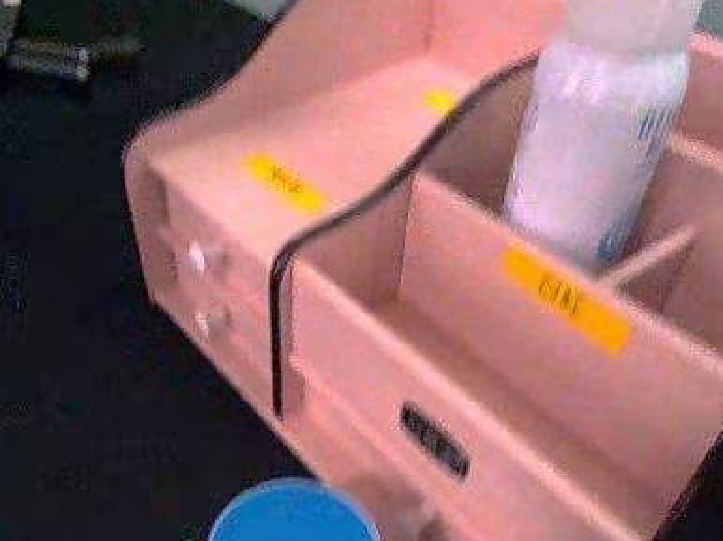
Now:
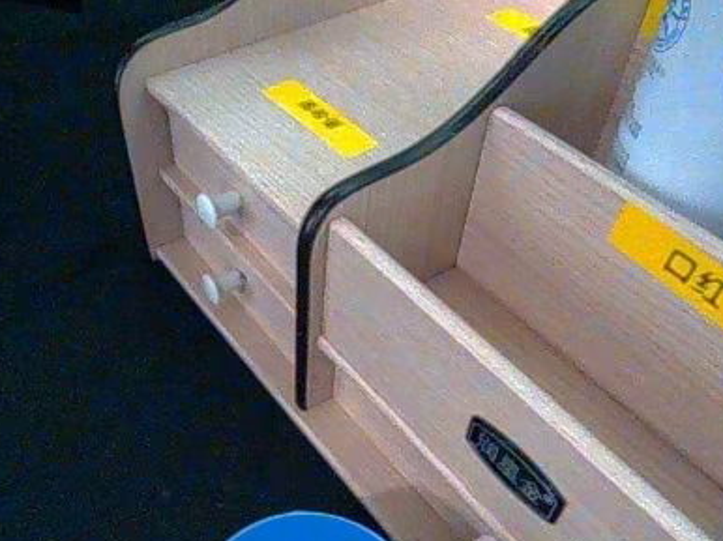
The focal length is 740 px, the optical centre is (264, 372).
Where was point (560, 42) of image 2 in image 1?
[463, 124]
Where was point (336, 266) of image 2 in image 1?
[300, 298]
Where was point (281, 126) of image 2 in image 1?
[255, 190]
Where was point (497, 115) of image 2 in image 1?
[418, 178]
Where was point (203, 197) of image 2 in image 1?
[193, 249]
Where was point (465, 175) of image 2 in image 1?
[398, 225]
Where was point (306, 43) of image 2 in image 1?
[273, 124]
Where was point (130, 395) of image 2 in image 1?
[138, 412]
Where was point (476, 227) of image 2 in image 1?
[410, 265]
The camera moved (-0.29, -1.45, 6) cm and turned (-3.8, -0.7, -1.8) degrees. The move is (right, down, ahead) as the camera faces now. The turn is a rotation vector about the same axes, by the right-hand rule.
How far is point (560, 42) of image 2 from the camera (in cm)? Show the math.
In image 1: (463, 124)
Lens distortion: small
Without the rotation = (463, 124) rotated by (3.8, 0.7, 1.8) degrees = (487, 74)
Parallax in x = 487 - 560 = -73 px
Pixels from centre = 487 - 264 = 223 px
Depth = (focal length · move right - pixels from centre · move ahead) / parallax = (740 · (-0.29) - 223 · 6) / (-73) = (-214.6 - 1338) / (-73) = -1552.6 / (-73) = 21.3 cm
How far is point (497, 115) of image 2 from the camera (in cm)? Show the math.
In image 1: (418, 178)
Lens distortion: small
Without the rotation = (418, 178) rotated by (3.8, 0.7, 1.8) degrees = (438, 129)
Parallax in x = 438 - 497 = -59 px
Pixels from centre = 438 - 264 = 174 px
Depth = (focal length · move right - pixels from centre · move ahead) / parallax = (740 · (-0.29) - 174 · 6) / (-59) = (-214.6 - 1044) / (-59) = -1258.6 / (-59) = 21.3 cm
